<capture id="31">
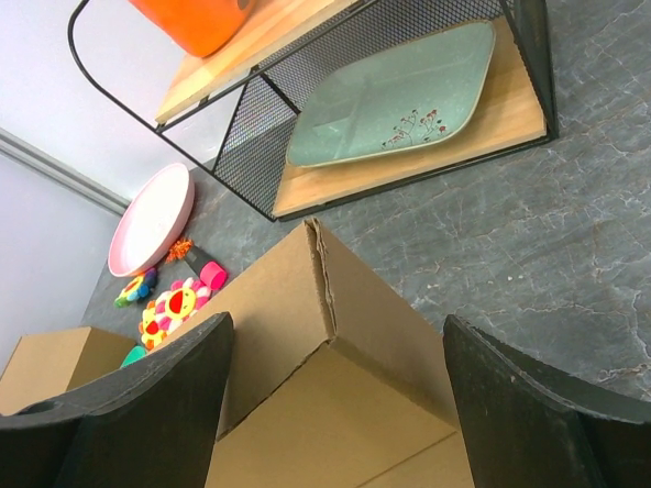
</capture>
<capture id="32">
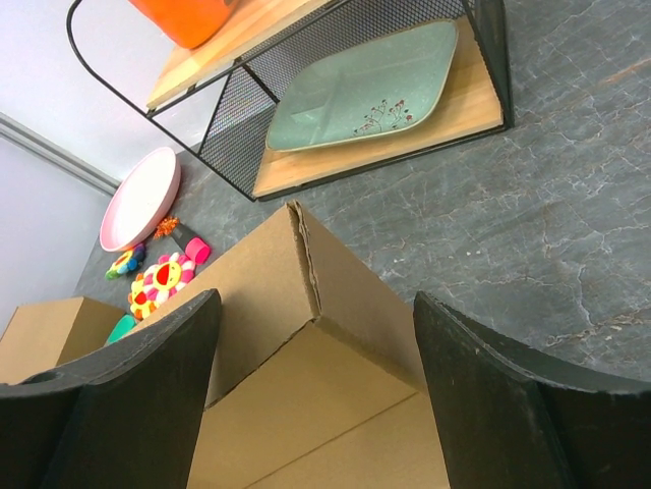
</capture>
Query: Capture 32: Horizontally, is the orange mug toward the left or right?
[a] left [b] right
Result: [a]
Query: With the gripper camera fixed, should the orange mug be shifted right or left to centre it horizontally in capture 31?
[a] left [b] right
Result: [b]
